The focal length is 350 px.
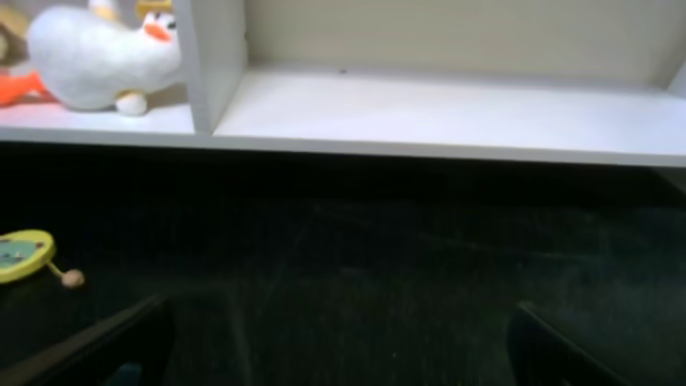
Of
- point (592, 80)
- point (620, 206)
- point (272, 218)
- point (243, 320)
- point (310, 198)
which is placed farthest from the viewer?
point (592, 80)

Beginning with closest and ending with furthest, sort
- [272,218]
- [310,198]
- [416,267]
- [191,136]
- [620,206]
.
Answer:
[191,136]
[416,267]
[272,218]
[310,198]
[620,206]

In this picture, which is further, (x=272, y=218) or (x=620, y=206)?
(x=620, y=206)

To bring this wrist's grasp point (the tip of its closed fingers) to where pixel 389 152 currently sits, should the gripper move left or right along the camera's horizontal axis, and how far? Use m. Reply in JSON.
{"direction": "right", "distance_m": 0.039}

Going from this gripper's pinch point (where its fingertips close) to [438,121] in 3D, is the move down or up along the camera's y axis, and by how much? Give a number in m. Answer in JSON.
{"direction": "up", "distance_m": 0.098}

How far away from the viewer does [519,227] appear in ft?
1.13

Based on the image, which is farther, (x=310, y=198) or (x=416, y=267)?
(x=310, y=198)

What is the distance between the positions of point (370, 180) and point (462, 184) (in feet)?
0.35

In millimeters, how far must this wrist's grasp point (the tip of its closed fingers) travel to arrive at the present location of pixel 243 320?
172

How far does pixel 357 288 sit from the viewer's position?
275 mm

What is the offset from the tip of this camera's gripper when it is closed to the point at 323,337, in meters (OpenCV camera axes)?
(-0.012, 0.066, 0.141)

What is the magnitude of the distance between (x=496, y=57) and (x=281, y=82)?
262 millimetres

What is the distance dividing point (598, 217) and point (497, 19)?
24.4cm

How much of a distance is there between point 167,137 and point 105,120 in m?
0.06

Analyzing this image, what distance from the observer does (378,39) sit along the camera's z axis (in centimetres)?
40.4

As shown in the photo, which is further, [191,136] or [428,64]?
[428,64]

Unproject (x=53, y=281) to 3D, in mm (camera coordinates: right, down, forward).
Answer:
(-216, 64, 261)

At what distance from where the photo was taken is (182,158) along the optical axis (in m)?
0.40

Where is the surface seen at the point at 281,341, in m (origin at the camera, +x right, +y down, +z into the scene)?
(-0.040, 0.098, 0.236)

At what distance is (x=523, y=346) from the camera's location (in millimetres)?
90

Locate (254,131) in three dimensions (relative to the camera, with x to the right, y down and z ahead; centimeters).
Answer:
(-6.8, -5.1, 27.6)

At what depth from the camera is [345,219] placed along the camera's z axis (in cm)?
33.8

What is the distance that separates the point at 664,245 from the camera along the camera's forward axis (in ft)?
1.12

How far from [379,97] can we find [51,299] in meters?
0.32

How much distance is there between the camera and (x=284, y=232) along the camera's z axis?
320mm

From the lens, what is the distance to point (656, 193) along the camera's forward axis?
0.41 metres

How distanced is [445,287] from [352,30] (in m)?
0.29
